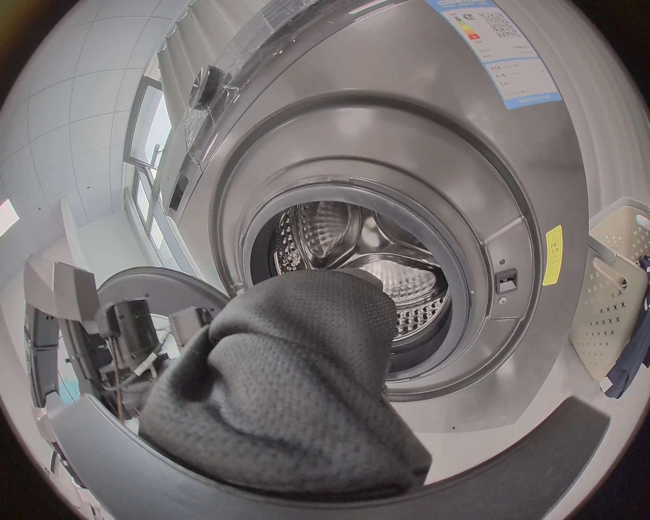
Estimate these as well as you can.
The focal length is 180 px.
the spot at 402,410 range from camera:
10.8 inches
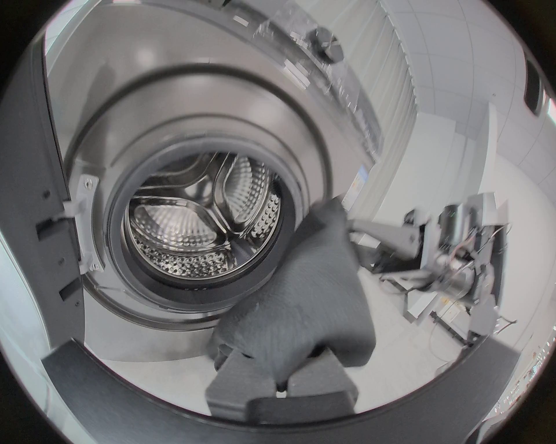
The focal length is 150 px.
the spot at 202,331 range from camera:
12.0 inches
